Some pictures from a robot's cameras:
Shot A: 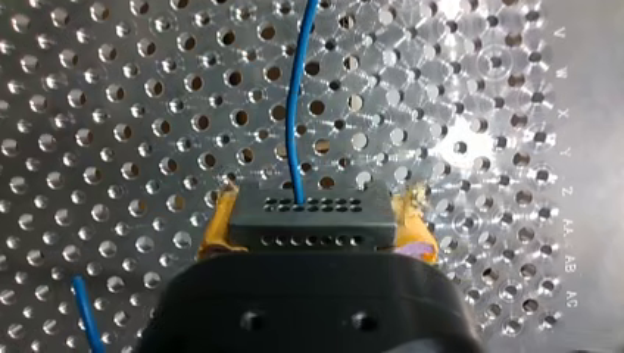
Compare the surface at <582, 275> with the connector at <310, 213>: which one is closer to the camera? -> connector at <310, 213>
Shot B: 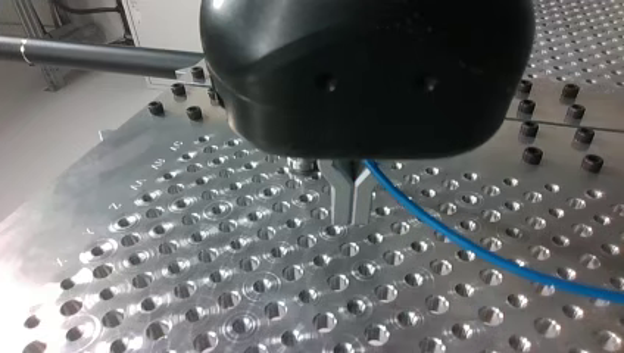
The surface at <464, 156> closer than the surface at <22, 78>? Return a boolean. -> True
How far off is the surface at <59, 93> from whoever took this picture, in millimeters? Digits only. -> 1969
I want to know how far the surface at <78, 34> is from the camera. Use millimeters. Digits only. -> 2019
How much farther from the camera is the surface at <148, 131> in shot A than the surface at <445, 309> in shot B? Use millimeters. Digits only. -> 57
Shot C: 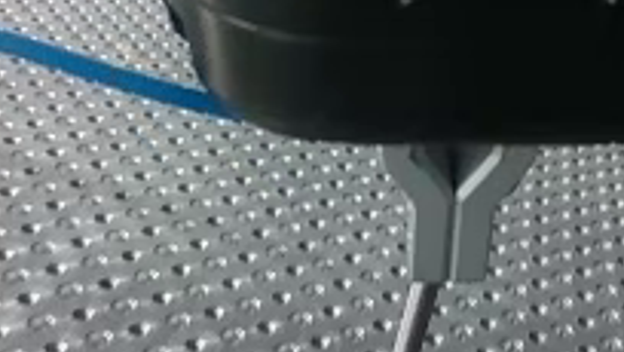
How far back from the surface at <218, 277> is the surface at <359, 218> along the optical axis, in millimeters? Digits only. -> 58
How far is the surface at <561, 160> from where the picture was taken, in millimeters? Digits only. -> 511
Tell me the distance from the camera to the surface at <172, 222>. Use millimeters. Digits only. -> 386
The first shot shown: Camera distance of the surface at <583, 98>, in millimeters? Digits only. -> 227
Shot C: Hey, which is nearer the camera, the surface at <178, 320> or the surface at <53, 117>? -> surface at <178, 320>
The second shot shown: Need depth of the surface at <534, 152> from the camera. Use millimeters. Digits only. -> 249
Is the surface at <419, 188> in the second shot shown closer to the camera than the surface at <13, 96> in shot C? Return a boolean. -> True
